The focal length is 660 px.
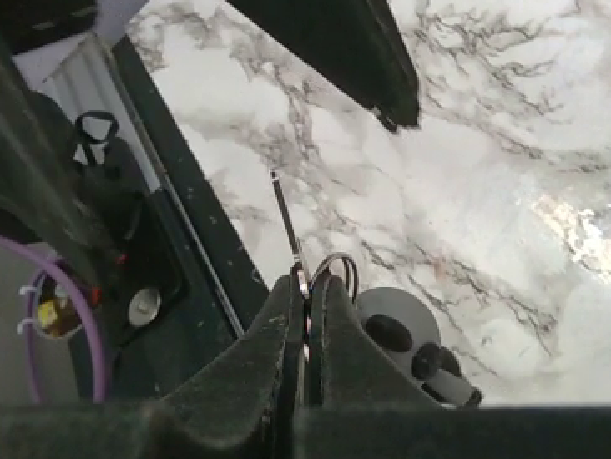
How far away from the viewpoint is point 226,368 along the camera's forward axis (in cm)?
9.5

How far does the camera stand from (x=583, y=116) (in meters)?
0.339

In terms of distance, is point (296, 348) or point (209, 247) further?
point (209, 247)

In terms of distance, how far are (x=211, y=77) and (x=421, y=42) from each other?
199 millimetres

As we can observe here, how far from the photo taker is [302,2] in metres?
0.149

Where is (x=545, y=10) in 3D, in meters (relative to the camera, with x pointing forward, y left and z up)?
(0.381, -0.144, 0.131)

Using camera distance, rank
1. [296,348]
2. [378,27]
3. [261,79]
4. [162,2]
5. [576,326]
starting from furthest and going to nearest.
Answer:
1. [162,2]
2. [261,79]
3. [576,326]
4. [378,27]
5. [296,348]

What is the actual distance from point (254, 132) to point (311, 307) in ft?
1.236

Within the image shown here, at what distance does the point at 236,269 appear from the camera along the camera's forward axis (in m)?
0.444

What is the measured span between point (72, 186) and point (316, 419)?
84mm

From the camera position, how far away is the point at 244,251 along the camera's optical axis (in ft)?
1.459

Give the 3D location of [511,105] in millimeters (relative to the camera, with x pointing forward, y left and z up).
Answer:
(367, -118, 71)

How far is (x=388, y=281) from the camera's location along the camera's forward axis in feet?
1.209

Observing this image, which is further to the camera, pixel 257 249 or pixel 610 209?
pixel 257 249

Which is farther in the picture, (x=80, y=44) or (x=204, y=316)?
(x=80, y=44)

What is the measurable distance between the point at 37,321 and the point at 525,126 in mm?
405

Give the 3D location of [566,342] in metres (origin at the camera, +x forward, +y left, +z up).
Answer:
(0.298, -0.121, -0.052)

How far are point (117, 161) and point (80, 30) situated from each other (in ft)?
1.334

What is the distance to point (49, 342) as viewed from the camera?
0.522 m

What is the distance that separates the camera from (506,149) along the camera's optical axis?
358 millimetres

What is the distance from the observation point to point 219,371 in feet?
0.307

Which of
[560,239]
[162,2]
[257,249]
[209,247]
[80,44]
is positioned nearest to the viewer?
[560,239]

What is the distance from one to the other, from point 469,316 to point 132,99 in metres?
0.406
